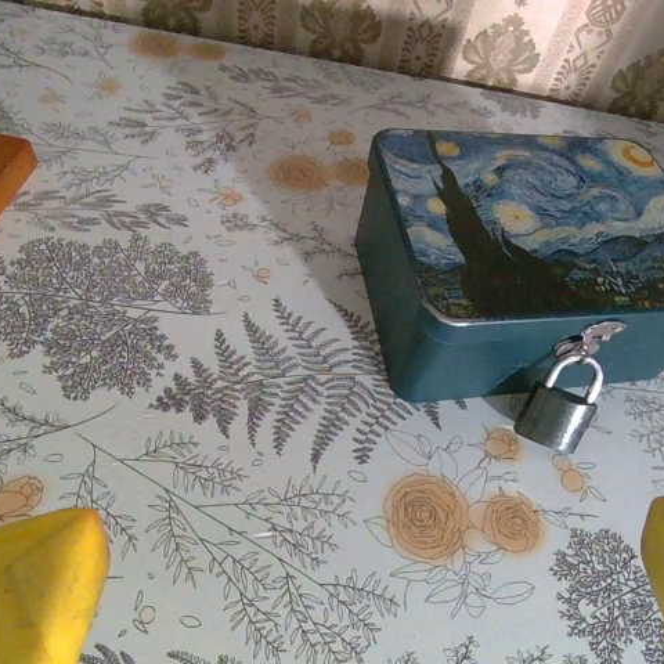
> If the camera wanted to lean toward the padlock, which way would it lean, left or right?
Right
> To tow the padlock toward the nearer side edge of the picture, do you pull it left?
No
